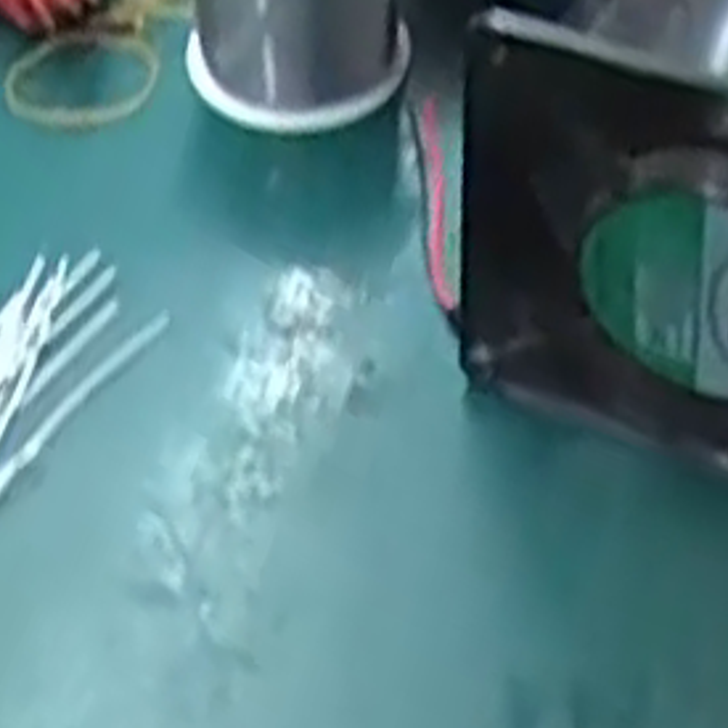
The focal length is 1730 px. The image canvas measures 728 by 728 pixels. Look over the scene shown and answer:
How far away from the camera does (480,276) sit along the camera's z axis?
1.365 feet

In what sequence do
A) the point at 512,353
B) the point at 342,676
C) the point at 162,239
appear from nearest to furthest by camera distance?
the point at 342,676, the point at 512,353, the point at 162,239

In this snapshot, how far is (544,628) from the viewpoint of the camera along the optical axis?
40.4 centimetres

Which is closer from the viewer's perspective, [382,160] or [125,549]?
[125,549]

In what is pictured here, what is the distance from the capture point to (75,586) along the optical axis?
1.338 feet

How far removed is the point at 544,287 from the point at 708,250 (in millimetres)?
51

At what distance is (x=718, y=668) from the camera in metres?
0.387

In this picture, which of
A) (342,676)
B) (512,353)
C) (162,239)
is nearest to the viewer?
(342,676)

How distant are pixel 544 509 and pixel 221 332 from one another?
0.098m

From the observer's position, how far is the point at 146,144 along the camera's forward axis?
508mm

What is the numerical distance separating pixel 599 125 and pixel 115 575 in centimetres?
15.6

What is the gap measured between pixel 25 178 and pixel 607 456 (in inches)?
7.31

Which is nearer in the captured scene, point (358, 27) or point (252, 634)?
point (252, 634)

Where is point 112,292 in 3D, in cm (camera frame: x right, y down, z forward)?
(-6.8, -1.9, 46.5)

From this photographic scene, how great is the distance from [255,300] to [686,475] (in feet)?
0.408

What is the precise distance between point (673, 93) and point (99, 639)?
0.179 metres

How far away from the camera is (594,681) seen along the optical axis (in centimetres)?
39.3

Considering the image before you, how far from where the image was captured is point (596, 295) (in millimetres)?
396

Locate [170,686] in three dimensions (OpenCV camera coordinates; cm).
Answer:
(-4.4, 7.3, 39.1)

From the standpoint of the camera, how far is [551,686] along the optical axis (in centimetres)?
39.1

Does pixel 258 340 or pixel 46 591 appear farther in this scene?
pixel 258 340

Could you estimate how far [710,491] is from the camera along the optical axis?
16.69 inches

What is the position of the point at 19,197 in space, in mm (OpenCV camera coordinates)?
(-98, -47, 487)
